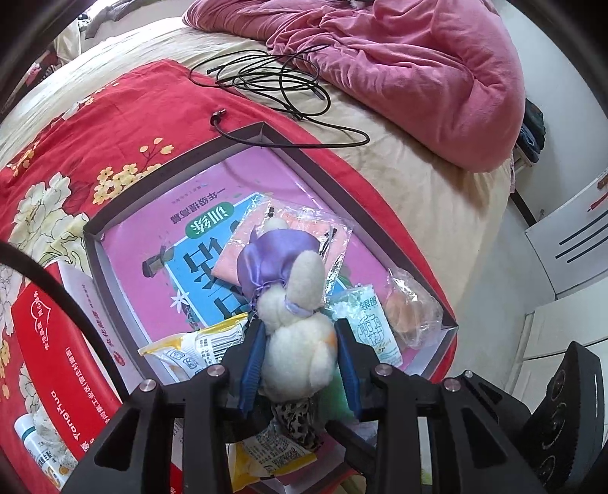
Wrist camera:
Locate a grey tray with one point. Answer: (323,190)
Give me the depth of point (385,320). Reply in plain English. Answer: Its depth is about 177 mm.
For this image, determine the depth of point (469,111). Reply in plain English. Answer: Approximately 220 mm.
